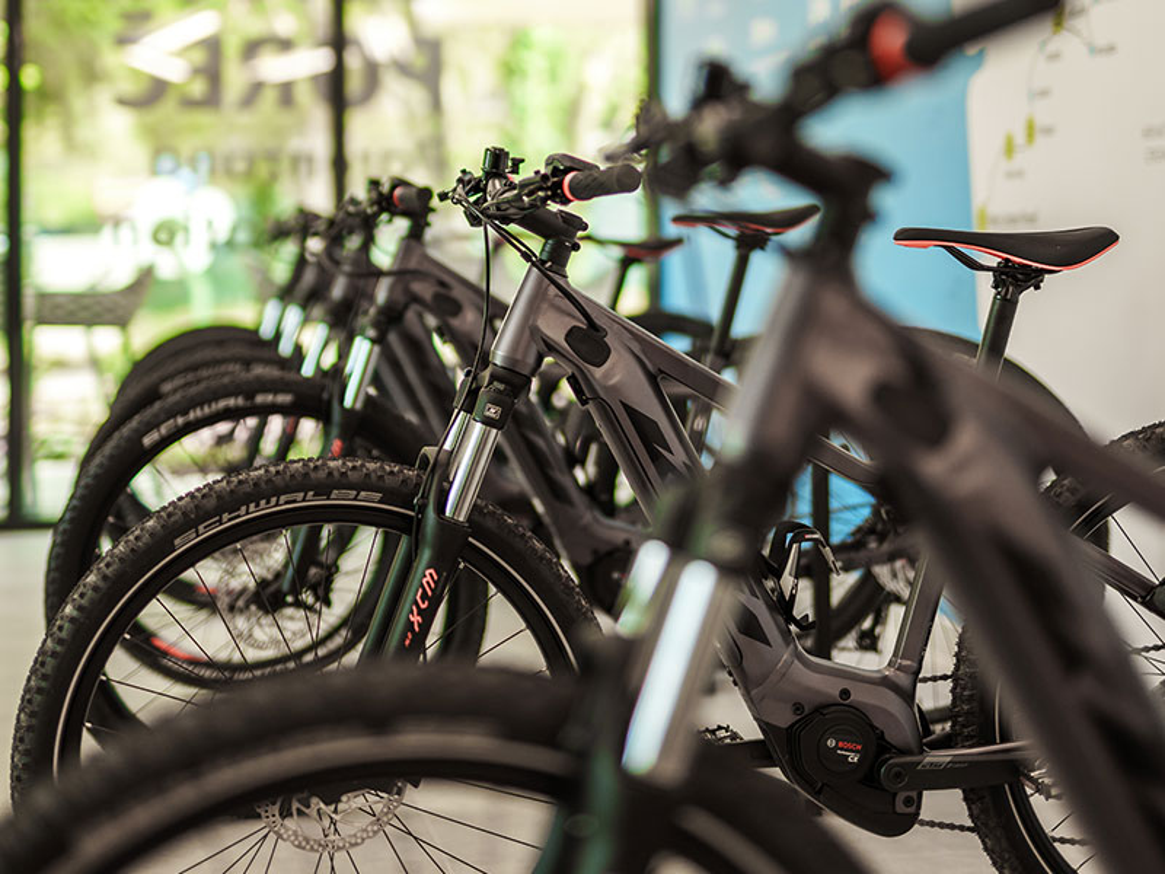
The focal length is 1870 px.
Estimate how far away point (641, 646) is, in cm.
149.2
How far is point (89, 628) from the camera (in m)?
2.15
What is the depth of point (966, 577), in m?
1.51
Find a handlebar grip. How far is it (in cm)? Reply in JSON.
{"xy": [600, 182], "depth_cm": 221.6}
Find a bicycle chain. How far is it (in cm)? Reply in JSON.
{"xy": [974, 832], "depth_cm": 234.2}
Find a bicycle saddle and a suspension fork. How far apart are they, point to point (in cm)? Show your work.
Bicycle saddle: pixel (1020, 245), depth ≈ 238.1 cm
Suspension fork: pixel (443, 516), depth ≈ 218.5 cm
Offset across the image ≈ 79.6 cm
Depth offset = 238.1 - 218.5 = 19.6 cm
Total distance = √(offset across the image² + depth offset²) = √(79.6² + 19.6²) = 82.0 cm
